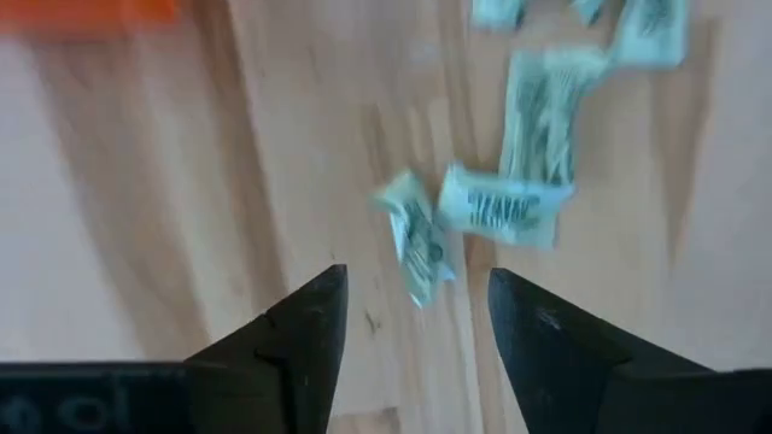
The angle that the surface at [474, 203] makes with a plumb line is 68°.
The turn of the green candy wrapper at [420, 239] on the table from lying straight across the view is 71°.
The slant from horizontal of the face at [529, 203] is 18°.
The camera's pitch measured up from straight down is 11°.
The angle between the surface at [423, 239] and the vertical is 76°.
